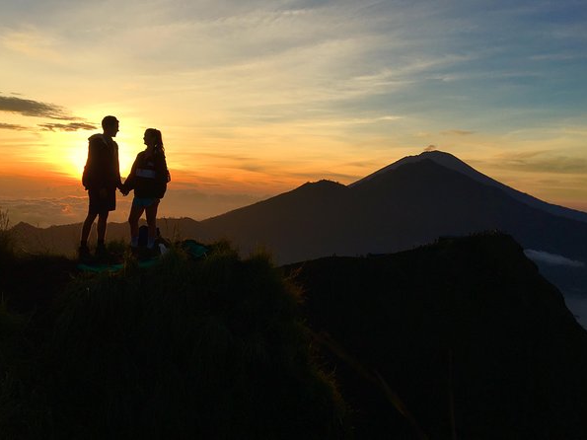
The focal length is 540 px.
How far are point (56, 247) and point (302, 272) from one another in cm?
594

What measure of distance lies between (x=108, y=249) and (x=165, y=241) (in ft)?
4.86

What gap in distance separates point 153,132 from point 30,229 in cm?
294

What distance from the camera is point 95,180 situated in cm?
820

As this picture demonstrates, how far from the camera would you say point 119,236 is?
9.76 metres

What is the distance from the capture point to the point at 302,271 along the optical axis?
13.3 m

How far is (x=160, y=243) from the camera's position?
8.22m

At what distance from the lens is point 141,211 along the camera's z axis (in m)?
8.64

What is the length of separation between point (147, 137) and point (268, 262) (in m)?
3.15

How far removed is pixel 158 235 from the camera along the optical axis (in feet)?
29.5

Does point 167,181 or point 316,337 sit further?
point 167,181

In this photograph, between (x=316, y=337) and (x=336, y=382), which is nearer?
(x=316, y=337)

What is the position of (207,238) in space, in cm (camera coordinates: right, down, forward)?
(-141, 30, 875)

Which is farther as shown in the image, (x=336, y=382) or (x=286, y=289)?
(x=336, y=382)

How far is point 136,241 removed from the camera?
28.5 ft

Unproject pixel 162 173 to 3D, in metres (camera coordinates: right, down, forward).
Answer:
(-2.12, -0.76, 8.59)

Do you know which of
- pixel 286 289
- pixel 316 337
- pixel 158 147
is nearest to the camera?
pixel 316 337

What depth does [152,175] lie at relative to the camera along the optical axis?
8483 millimetres

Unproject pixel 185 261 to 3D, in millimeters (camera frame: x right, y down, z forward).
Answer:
(-1307, 509, 6468)

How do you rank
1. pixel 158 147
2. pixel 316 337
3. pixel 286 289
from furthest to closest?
pixel 158 147 → pixel 286 289 → pixel 316 337

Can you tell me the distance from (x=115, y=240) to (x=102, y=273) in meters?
3.69

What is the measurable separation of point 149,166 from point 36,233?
2.56 metres

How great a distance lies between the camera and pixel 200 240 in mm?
8737
